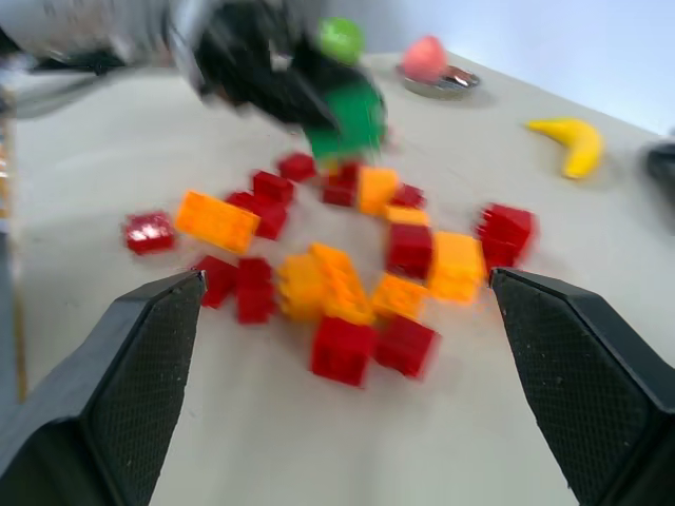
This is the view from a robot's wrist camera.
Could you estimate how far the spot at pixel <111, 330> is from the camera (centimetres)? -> 7 cm
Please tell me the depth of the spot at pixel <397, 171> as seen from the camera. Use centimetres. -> 45 cm
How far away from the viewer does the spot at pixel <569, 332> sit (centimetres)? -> 7 cm
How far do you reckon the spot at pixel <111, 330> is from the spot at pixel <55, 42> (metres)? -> 0.26 m
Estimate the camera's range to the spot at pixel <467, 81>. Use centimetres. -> 67 cm
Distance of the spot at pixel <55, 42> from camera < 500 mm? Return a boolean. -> true
